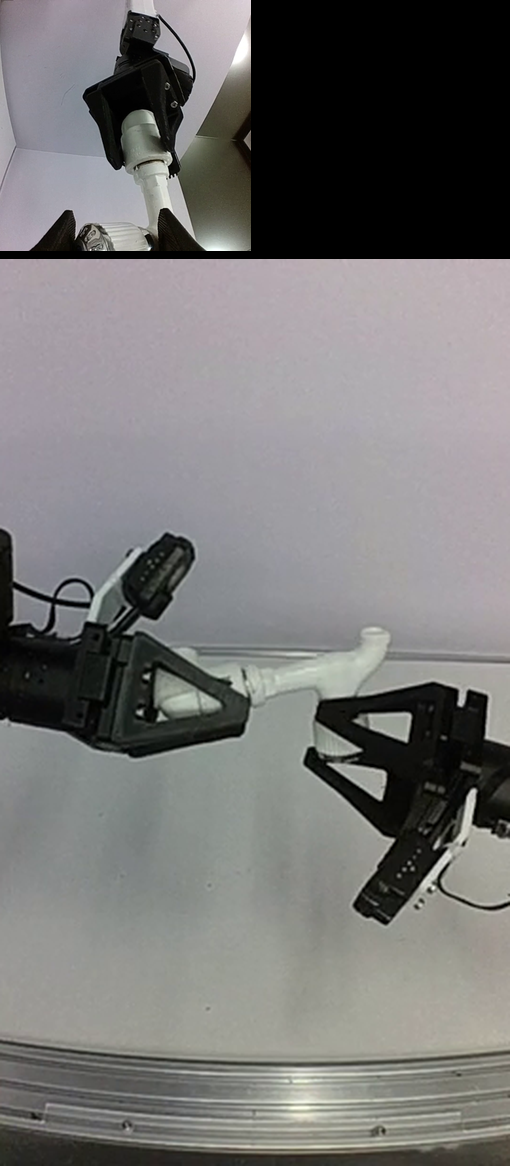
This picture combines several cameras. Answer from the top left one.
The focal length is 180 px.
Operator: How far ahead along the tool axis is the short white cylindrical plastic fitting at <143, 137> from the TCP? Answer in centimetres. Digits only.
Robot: 5.5
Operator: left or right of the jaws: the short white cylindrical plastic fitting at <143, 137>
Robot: right
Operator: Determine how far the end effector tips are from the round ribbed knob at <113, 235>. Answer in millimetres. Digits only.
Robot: 17
